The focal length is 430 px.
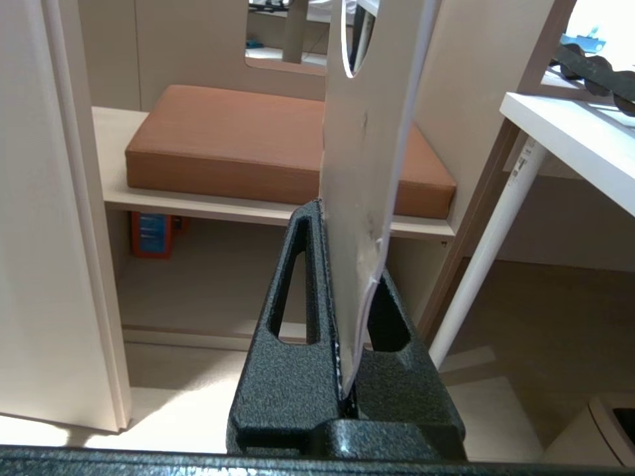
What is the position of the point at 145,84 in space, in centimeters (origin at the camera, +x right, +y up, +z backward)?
(-47.5, 42.3, -114.1)

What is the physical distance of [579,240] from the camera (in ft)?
5.291

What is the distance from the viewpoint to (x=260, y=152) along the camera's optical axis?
87.3 centimetres

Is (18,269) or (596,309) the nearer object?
(18,269)

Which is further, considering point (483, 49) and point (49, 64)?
point (483, 49)

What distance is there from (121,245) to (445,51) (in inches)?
37.53

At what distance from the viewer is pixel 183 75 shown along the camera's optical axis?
3.727 ft

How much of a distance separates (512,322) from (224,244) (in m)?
0.907

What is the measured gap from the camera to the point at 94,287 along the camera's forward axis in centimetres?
62.8

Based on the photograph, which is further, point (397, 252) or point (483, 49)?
point (397, 252)

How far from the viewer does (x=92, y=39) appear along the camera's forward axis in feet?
3.482

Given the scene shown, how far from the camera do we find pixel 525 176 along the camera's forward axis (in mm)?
747

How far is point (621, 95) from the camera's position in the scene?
66.8 centimetres

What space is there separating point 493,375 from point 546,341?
0.258 m

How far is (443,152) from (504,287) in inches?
27.02

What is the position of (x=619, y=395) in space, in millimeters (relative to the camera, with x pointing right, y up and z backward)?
(553, -289, -822)

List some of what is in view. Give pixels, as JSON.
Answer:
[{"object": "sign", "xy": [367, 152]}]

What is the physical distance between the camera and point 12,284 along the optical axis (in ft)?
2.026
